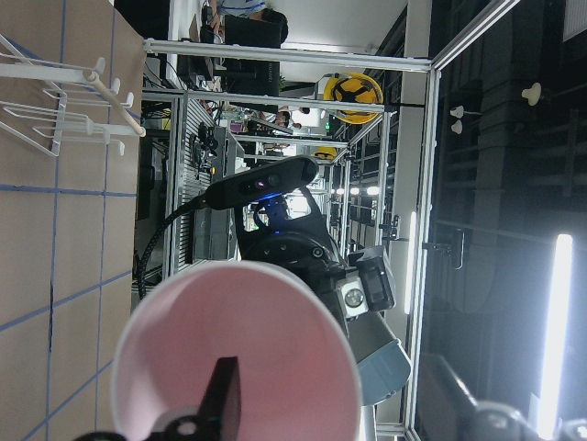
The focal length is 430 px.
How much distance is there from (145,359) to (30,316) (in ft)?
2.620

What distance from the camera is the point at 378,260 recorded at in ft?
0.755

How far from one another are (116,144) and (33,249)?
1.445 ft

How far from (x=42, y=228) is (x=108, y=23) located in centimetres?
55.4

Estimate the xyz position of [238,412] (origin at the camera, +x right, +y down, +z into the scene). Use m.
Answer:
(-0.021, 0.070, 0.156)

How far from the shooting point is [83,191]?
0.996 metres

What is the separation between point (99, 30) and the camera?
1.009 m

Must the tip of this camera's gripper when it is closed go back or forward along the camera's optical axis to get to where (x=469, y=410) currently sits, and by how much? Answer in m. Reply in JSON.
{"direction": "back", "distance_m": 0.031}

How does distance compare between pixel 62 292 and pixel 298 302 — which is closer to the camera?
pixel 298 302

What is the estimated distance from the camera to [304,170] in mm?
316

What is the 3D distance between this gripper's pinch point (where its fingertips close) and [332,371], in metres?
0.032

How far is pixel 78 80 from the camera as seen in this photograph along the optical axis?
645mm

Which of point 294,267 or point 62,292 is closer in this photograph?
point 294,267

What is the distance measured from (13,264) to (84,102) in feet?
1.208

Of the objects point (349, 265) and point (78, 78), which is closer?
point (349, 265)

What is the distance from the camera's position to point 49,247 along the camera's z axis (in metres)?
0.867

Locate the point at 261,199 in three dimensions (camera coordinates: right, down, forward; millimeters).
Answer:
(-25, -17, 316)

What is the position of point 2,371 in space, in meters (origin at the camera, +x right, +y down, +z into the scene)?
(-0.511, 0.259, 0.735)

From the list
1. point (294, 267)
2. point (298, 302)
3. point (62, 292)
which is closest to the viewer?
point (298, 302)

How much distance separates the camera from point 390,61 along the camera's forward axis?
52.23 inches

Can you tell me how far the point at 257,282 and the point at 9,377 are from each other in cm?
78.0

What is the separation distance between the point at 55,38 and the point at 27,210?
13.45 inches

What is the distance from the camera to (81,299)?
1016mm

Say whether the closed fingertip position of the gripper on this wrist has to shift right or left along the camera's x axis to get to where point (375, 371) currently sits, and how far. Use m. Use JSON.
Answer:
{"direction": "right", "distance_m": 0.065}

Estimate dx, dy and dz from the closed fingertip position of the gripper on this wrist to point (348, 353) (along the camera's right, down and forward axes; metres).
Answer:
(0.010, -0.003, 0.017)

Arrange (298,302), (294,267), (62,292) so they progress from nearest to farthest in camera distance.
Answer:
1. (298,302)
2. (294,267)
3. (62,292)

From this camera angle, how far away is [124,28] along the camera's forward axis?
1156 mm
